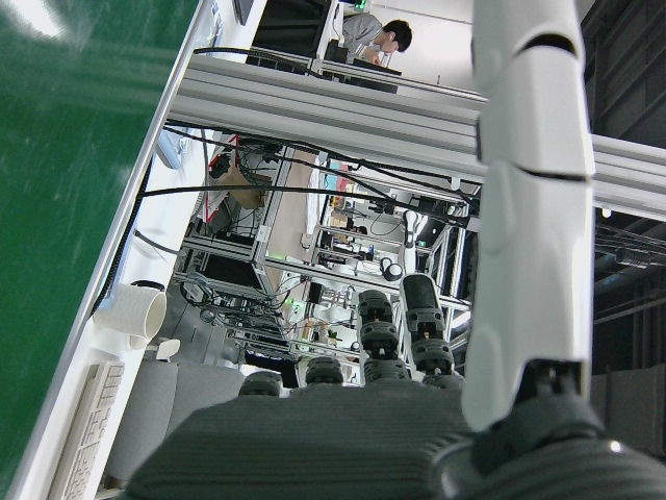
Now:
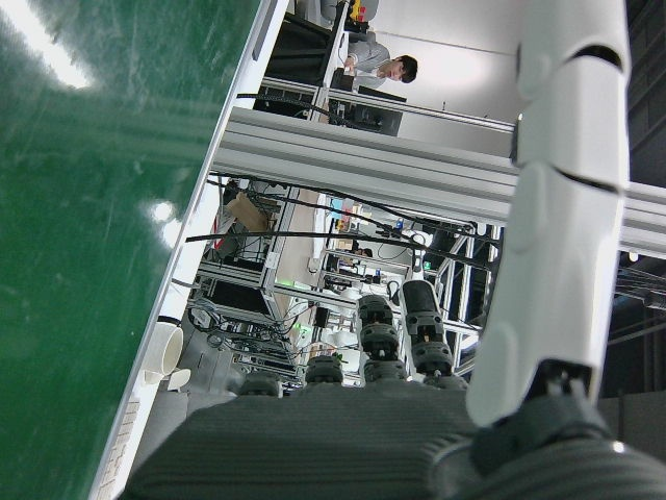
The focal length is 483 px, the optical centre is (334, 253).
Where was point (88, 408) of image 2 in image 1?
[29, 331]
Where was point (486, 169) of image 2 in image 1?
[462, 122]
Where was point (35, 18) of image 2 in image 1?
out of view
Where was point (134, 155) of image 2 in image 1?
[69, 69]
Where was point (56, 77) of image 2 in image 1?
out of view
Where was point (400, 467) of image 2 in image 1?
on the gripper
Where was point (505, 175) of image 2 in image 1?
hidden
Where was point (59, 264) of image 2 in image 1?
out of view
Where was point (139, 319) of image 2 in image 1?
[88, 249]
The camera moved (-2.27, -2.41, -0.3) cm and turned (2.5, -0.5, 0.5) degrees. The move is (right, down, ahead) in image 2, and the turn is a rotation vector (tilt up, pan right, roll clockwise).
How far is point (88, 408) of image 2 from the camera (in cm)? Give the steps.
Same point in image 1: (29, 331)
Lens distortion: small
Corrected for the turn = (29, 331) rotated by (-2.5, 0.5, -0.5) degrees = (33, 355)
Shift in x = 33 - 88 = -55 px
Pixels from centre = 33 - 334 = -301 px
Depth = (focal length * move right - pixels from centre * move ahead) / shift = (483 * (-2.27) - (-301) * (-0.3)) / (-55) = (-1096.41 - 90.3) / (-55) = -1186.71 / (-55) = 21.6 cm
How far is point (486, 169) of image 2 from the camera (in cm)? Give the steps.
Same point in image 1: (462, 122)
Lens distortion: small
Corrected for the turn = (462, 122) rotated by (-2.5, 0.5, -0.5) degrees = (464, 143)
Shift in y = 143 - 169 = -26 px
Pixels from centre = 143 - 253 = -110 px
Depth = (focal length * move down - pixels from centre * move ahead) / shift = (483 * (-2.41) - (-110) * (-0.3)) / (-26) = (-1164.03 - 33) / (-26) = -1197.03 / (-26) = 46.0 cm
